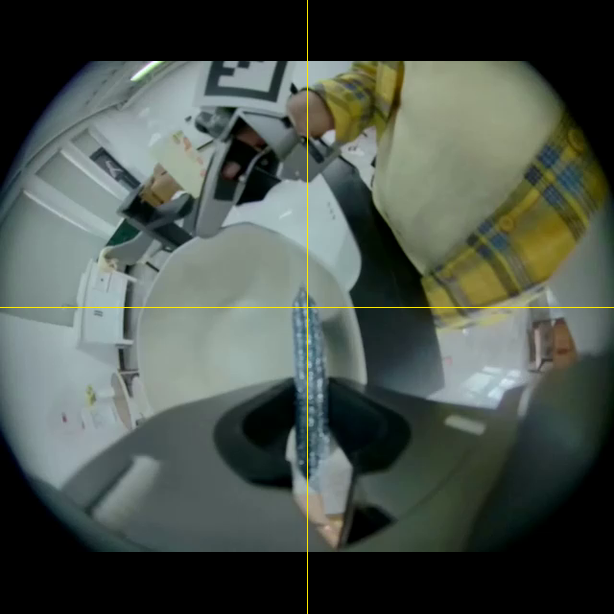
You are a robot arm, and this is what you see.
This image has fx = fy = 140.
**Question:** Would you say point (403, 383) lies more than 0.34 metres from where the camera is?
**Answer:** No

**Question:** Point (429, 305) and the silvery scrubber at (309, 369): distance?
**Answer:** 0.226 metres

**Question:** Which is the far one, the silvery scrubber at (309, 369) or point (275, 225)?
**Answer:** Point (275, 225)

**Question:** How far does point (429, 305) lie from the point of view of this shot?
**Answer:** 0.193 metres

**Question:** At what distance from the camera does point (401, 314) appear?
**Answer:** 0.197 metres

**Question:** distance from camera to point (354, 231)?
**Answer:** 0.233 metres

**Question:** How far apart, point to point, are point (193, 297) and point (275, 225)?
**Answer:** 0.235 metres

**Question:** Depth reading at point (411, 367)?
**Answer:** 0.180 metres

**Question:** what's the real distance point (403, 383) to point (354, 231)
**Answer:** 0.264 metres

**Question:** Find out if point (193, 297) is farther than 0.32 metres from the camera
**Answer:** No

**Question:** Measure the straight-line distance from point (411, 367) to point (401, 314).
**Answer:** 0.082 metres

